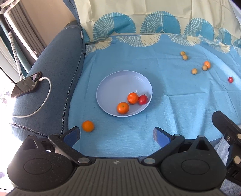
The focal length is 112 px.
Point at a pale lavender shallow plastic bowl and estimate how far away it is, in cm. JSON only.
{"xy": [114, 84], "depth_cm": 42.5}
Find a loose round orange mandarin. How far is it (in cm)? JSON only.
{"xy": [88, 126], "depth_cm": 33.2}
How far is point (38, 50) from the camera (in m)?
0.715
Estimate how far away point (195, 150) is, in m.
0.061
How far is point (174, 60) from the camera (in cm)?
45.7
